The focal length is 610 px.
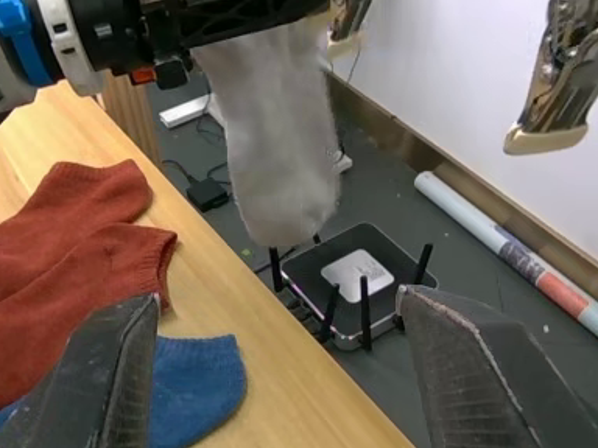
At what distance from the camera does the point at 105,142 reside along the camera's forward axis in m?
0.546

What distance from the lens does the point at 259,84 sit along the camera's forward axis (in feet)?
0.923

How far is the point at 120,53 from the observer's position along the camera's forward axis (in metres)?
0.239

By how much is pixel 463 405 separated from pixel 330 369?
0.941ft

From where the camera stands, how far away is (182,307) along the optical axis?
39.6 cm

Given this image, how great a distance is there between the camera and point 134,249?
0.426 metres

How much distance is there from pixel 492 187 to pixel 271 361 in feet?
3.349

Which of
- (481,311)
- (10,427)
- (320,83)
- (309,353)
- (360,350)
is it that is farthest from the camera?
(360,350)

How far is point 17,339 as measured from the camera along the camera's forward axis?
0.364 metres

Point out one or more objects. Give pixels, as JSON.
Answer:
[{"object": "hanging pale sock", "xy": [274, 139]}]

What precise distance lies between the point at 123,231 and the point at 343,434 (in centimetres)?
21.8

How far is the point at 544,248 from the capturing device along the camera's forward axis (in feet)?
3.952

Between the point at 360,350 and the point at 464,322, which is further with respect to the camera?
the point at 360,350

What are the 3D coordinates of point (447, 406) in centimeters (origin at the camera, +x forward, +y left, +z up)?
(8.7, -2.1, -2.6)

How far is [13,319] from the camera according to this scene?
37.7cm

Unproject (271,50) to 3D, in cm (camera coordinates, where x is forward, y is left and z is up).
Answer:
(27.1, 1.3, 7.6)

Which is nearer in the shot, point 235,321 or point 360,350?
point 235,321

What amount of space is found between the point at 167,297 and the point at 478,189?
1016 mm
